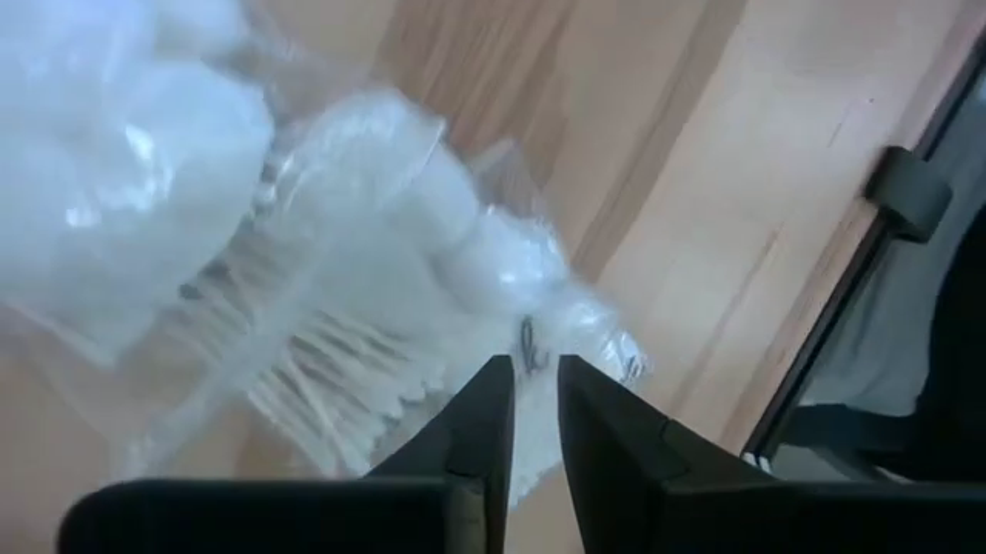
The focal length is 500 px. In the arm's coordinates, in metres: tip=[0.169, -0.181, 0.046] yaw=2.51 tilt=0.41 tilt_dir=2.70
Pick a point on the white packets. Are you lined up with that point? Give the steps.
White packets: pixel (278, 260)
Going straight down, the gripper lands at: (490, 325)
Gap right in the picture ≈ -0.050 m
Gap up in the picture ≈ 0.021 m
Picture right, in the arm's axes = (cos(yaw), sin(yaw)) = (cos(2.51), sin(2.51)) = (-0.807, 0.590)
Picture up, in the arm's axes = (-sin(yaw), cos(yaw)) = (-0.590, -0.807)
Move = gap right × picture right + gap up × picture up = -0.050 × (-0.807, 0.590) + 0.021 × (-0.590, -0.807) = (0.028, -0.046) m
New position = tip + move = (0.169, -0.181) + (0.028, -0.046) = (0.197, -0.227) m
Length of the move = √(0.028² + (-0.046)²) = 0.054 m
Lined up (within 0.02 m)? 0.054 ≥ 0.02, so no
